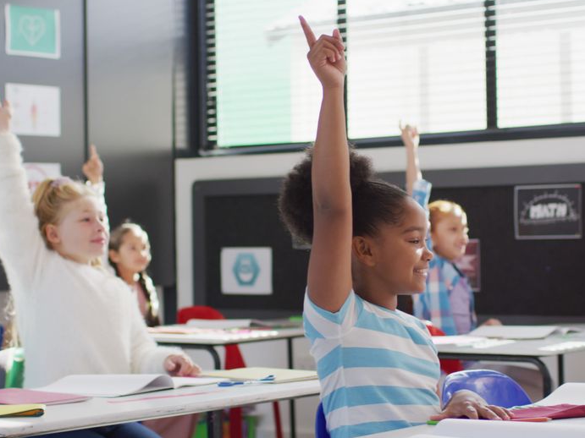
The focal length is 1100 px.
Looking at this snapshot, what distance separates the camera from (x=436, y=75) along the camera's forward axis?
481 cm

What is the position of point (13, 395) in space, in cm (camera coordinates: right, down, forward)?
(-54, 34, 214)

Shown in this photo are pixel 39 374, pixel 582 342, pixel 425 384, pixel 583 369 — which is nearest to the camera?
pixel 425 384

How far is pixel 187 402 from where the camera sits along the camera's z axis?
2011 mm

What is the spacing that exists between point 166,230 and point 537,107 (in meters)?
1.86

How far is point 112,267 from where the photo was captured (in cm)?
445

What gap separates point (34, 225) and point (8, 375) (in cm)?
40

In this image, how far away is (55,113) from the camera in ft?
15.6

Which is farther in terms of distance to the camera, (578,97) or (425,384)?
(578,97)

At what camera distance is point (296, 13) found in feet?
17.0

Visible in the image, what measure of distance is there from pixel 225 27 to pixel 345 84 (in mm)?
763

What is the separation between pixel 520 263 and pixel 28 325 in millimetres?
2243

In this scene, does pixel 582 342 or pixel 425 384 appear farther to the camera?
pixel 582 342

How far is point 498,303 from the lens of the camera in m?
4.49

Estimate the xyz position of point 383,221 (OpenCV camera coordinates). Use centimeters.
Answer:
(15, 0, 180)

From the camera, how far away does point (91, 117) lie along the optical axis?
493 cm

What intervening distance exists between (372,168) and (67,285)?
4.06ft

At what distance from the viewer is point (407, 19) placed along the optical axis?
4.86 m

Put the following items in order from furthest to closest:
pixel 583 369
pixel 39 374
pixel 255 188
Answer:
pixel 255 188, pixel 583 369, pixel 39 374

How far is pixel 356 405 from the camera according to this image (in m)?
1.68

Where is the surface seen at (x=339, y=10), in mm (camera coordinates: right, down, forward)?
(215, -962, 5071)

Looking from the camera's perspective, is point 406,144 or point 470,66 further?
point 470,66

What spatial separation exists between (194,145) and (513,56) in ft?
5.61
